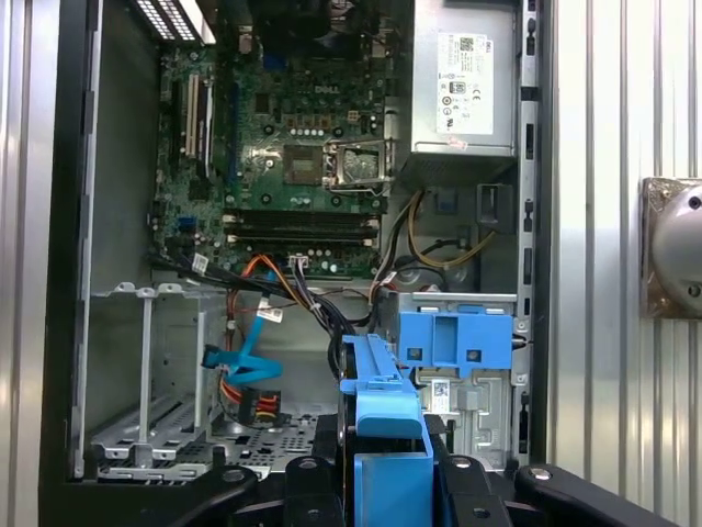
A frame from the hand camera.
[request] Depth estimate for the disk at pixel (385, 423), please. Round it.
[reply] The camera is 0.12 m from the disk at pixel (385, 423).
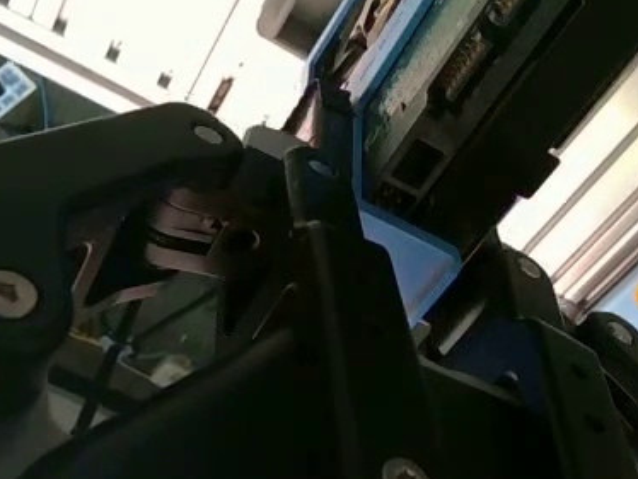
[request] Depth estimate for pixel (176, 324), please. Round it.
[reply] The camera is 1.70 m from pixel (176, 324).
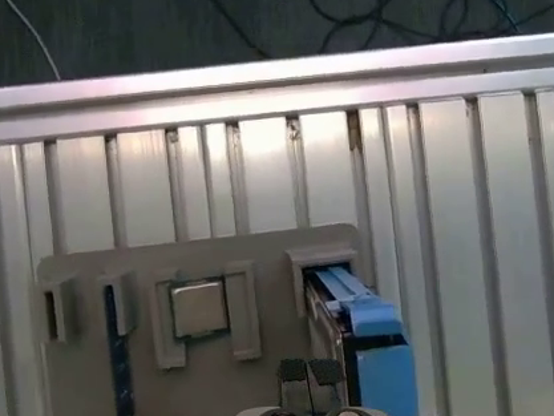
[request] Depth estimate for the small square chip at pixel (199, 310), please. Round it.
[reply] The camera is 0.33 m from the small square chip at pixel (199, 310).
